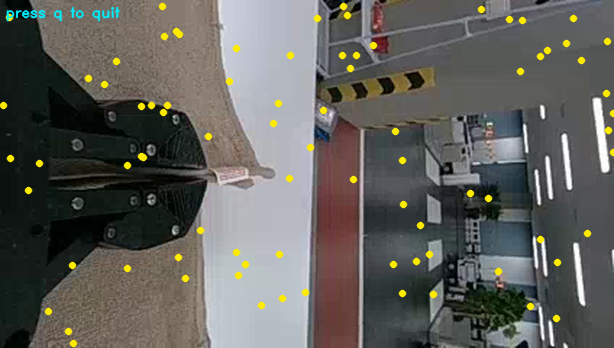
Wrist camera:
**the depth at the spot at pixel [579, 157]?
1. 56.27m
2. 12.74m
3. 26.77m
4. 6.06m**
4

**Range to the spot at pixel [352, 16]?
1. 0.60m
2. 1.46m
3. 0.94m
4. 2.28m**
4

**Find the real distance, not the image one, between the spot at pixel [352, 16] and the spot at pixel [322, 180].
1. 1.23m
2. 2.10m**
1

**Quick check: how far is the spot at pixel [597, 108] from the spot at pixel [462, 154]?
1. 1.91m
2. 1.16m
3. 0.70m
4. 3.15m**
4

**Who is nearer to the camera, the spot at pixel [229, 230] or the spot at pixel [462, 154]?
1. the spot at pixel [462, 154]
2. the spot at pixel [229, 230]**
2

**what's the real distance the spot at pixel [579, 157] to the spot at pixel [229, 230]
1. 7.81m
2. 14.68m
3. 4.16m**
1

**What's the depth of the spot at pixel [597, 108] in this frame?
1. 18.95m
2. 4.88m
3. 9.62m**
2

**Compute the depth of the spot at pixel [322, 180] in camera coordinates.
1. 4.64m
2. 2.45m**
2

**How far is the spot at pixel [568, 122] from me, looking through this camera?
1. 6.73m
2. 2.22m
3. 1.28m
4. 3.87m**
1

